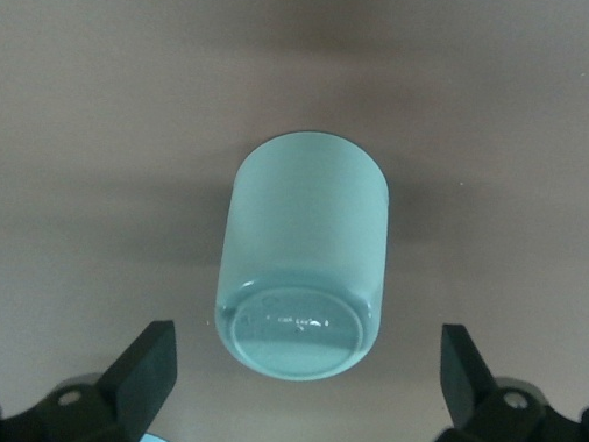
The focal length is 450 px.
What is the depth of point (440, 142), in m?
0.207
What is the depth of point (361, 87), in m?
0.195
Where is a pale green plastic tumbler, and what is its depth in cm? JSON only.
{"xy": [299, 291], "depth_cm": 13.9}
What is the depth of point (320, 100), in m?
0.198
